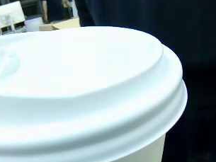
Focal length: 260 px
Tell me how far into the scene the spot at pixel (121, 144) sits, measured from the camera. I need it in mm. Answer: 64
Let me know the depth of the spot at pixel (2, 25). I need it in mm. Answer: 4478
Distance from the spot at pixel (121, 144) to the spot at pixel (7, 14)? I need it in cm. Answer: 506
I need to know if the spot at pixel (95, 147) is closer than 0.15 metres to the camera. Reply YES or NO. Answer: YES
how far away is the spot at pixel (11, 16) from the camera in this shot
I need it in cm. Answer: 464
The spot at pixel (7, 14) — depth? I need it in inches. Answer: 180
